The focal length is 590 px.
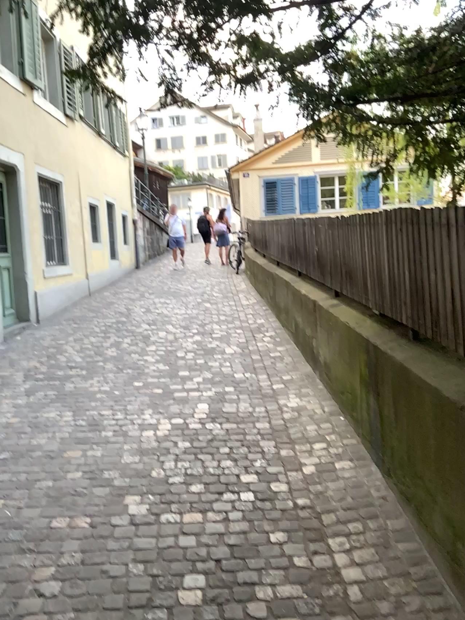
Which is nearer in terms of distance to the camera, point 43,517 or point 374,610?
point 374,610

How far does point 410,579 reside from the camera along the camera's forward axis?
233cm

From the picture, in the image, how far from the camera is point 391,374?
283 centimetres

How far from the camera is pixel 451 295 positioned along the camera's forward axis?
2.32m

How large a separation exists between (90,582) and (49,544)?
14.8 inches

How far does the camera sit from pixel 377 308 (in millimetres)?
3506

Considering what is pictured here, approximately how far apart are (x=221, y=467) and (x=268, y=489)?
384mm

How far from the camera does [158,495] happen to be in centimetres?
312

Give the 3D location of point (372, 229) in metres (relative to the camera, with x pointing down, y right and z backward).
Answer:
(-0.46, 0.79, -3.33)

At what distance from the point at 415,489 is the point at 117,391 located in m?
2.95

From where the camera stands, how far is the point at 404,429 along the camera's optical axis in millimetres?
2658

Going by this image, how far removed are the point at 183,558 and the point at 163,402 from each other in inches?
83.8

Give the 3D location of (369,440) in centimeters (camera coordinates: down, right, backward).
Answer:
(76, 80, -344)

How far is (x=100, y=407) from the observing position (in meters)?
4.51

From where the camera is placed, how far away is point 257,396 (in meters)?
4.66

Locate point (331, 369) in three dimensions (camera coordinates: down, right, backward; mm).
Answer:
(448, 748, -4466)

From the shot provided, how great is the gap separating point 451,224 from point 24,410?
3.45 m

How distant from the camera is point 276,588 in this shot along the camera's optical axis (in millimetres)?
2341

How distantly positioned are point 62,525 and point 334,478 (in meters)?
1.43
